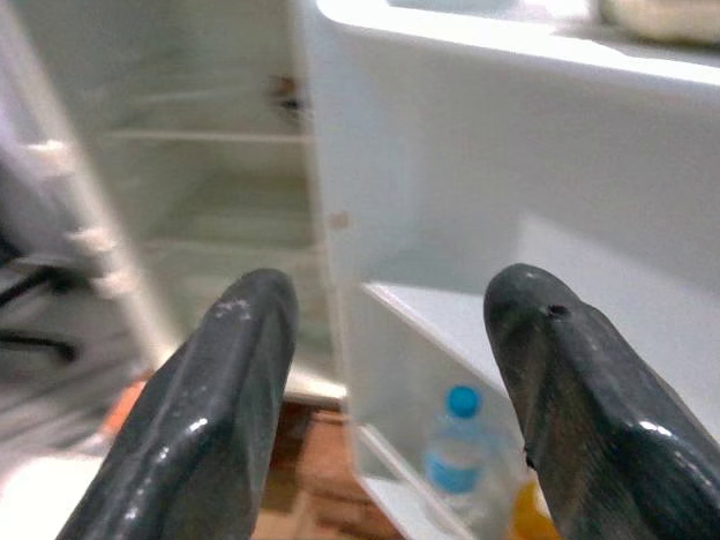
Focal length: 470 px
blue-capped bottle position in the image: (x=456, y=458)
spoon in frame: No.
